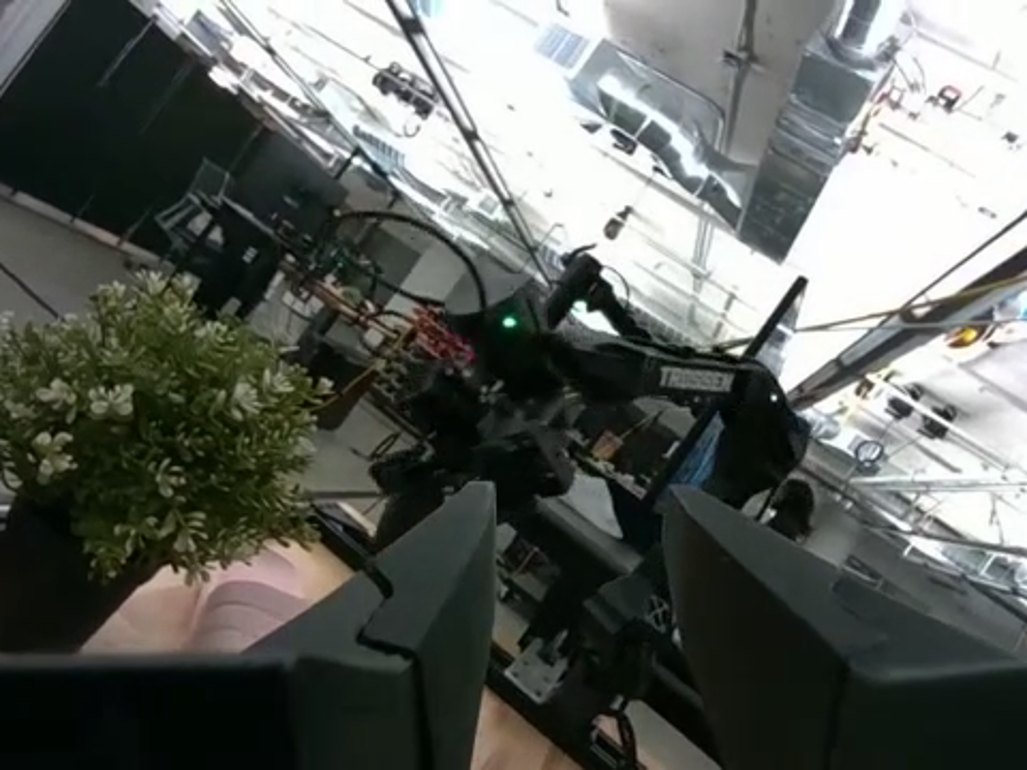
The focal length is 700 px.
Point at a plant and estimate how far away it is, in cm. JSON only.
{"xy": [135, 407], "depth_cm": 34.4}
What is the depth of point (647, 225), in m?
4.471
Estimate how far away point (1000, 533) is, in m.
4.270
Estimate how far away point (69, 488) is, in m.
0.337
